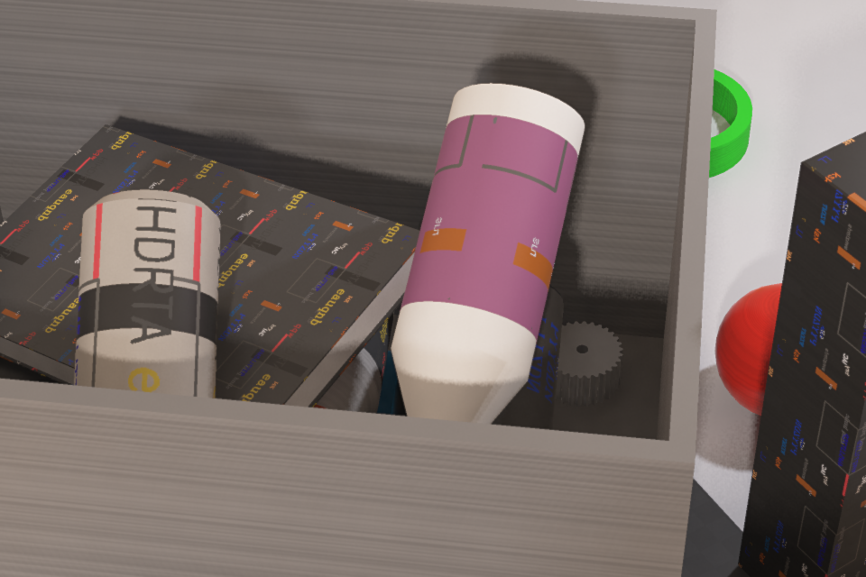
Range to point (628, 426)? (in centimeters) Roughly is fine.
100
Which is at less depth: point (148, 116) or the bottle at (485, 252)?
bottle at (485, 252)
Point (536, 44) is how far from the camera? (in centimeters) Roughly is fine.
92
